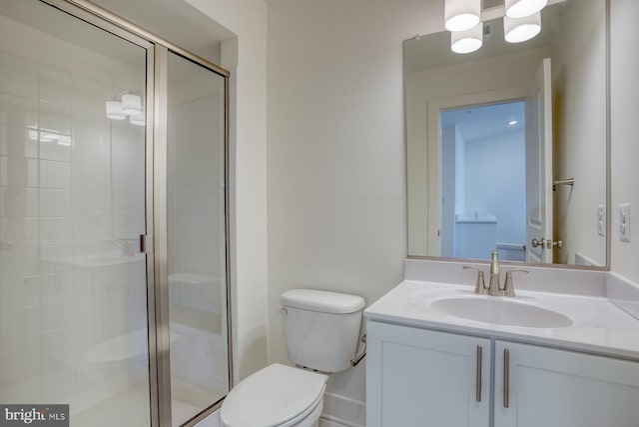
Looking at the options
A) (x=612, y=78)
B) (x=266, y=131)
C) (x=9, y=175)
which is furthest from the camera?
(x=266, y=131)

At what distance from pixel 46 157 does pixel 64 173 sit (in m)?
0.10

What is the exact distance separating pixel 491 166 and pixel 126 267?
1881mm

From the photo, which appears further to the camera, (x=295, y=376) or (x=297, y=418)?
(x=295, y=376)

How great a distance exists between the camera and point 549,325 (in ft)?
3.72

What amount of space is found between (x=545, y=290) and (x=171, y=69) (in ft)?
6.46

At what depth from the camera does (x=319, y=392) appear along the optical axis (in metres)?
1.30

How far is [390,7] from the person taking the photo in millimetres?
1577

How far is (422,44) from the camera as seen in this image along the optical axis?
1521mm

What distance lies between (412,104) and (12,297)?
2.09 meters

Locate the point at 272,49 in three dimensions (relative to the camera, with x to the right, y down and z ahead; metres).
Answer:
(-0.29, -0.99, 1.92)

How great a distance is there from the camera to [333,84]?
1728mm

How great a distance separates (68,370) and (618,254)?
2.51m

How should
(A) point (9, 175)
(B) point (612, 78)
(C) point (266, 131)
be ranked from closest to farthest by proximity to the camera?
(B) point (612, 78)
(A) point (9, 175)
(C) point (266, 131)

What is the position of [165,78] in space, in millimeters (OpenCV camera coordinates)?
(-732, -640, 1512)

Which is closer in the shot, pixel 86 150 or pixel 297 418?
pixel 297 418

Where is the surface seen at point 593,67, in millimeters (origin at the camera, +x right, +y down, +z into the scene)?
(1034, -550, 1202)

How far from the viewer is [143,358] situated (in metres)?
1.59

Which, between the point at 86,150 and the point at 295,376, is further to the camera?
the point at 86,150

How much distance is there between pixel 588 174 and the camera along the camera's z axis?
1.23 m

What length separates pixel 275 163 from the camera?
192cm

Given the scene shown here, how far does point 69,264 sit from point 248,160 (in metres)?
1.07

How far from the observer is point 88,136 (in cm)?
167
